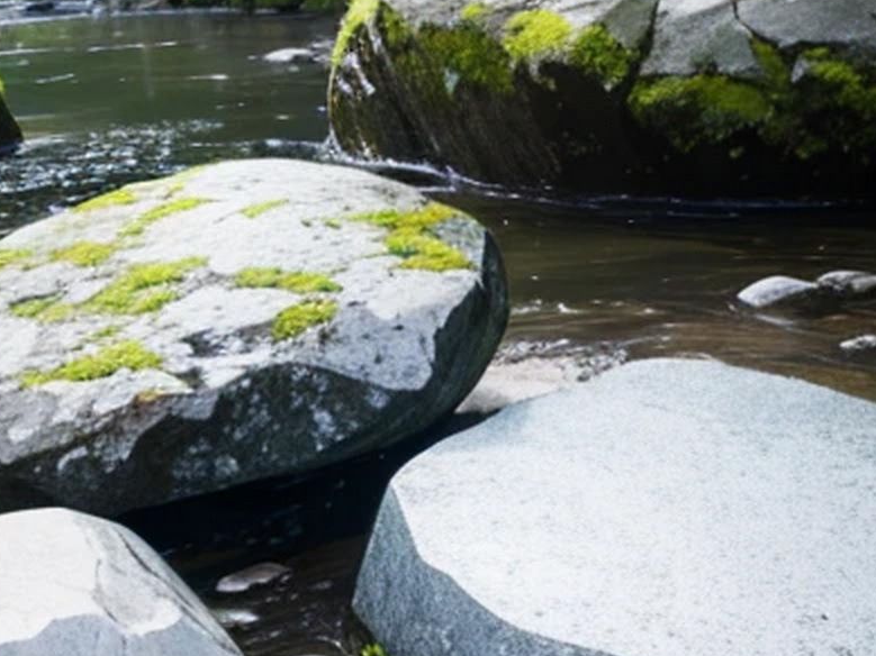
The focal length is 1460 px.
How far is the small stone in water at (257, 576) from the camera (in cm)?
491.4
